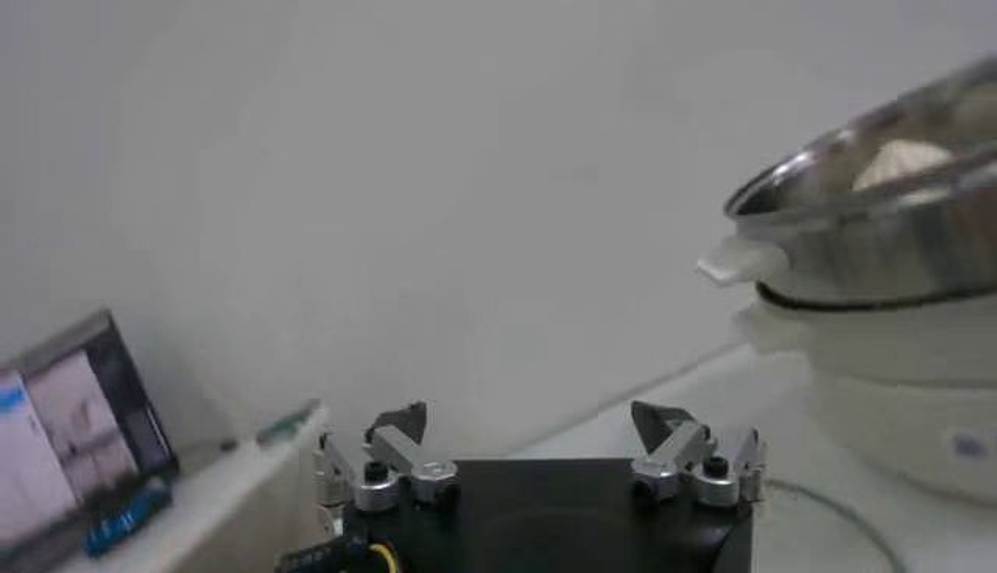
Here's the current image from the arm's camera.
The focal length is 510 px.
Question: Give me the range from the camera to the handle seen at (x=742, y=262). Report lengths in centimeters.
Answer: 35.7

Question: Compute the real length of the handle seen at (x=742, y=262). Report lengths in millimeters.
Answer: 66

